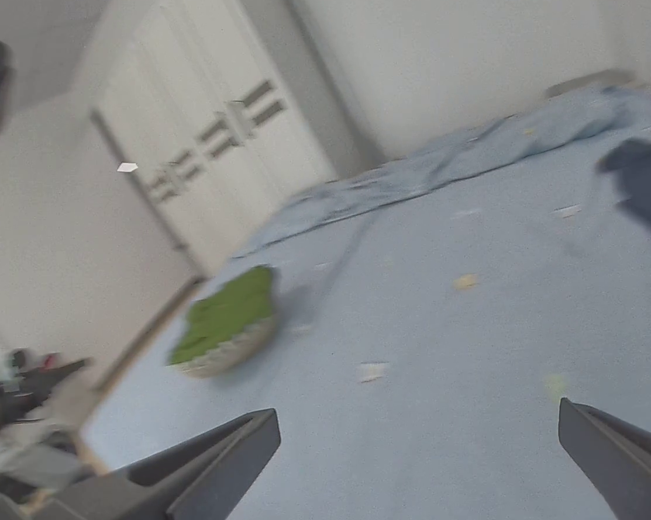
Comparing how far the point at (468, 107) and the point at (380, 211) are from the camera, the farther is the point at (468, 107).
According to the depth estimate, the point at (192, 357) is 56.7cm from the camera.
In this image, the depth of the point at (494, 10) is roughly 116.3cm.
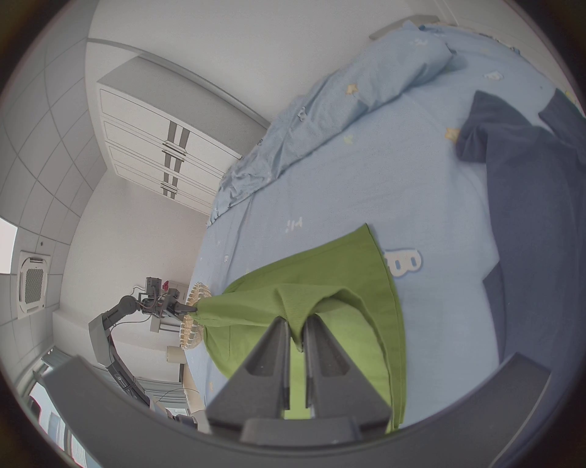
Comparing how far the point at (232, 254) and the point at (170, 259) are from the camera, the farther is the point at (170, 259).
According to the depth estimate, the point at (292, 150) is 44.6cm from the camera.
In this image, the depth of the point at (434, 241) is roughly 14.1cm.
